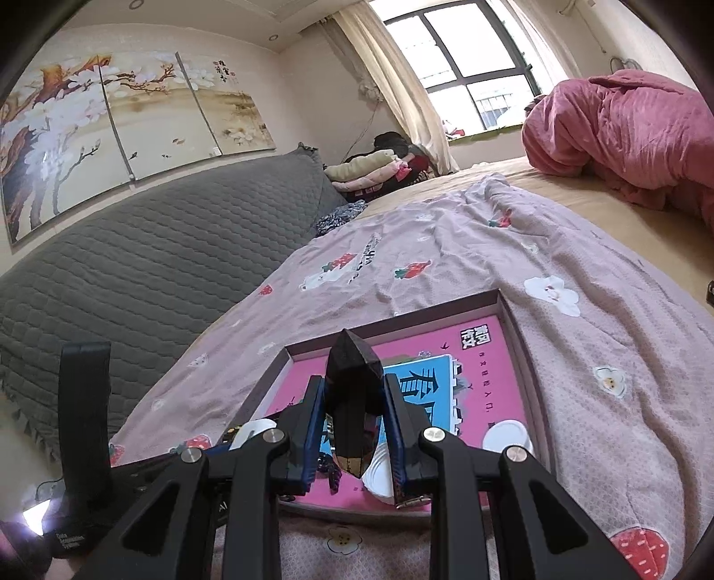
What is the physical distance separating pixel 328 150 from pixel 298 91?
85.7 centimetres

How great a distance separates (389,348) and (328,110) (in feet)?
9.762

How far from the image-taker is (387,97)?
202.1 centimetres

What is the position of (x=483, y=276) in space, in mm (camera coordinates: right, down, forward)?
(189, -52, 371)

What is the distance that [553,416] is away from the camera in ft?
0.466

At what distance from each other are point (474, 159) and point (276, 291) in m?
2.597

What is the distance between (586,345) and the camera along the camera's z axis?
7.10 inches

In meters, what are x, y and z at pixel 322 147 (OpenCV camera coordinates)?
(-0.320, -1.615, 2.324)

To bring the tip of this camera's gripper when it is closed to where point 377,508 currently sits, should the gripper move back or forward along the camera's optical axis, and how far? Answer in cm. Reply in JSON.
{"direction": "forward", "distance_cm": 2.8}

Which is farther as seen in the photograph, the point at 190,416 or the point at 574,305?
the point at 190,416

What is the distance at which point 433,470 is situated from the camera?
0.212 feet

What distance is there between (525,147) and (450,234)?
63.5 centimetres

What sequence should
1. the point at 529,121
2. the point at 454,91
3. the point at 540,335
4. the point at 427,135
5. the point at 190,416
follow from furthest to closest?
the point at 454,91 → the point at 427,135 → the point at 529,121 → the point at 190,416 → the point at 540,335

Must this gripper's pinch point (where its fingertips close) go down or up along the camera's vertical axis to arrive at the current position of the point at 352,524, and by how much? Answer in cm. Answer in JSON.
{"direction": "down", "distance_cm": 11.2}

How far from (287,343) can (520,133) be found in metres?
2.987

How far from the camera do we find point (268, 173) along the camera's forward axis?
4.206ft

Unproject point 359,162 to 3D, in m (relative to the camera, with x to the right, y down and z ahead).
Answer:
(0.031, -1.063, 1.735)

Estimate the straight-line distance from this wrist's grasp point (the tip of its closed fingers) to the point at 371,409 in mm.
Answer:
25

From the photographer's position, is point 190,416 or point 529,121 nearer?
point 190,416

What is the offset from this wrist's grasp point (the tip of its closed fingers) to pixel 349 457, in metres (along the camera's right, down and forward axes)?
(-0.003, 0.023, -0.027)

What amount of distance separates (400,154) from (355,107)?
835 mm

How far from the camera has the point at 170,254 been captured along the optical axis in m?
0.730

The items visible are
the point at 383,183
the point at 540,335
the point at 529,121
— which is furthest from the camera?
the point at 383,183

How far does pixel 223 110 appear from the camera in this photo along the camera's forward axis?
125.6 cm

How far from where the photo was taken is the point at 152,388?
0.537 m

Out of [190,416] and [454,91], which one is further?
[454,91]

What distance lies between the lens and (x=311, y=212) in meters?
1.466
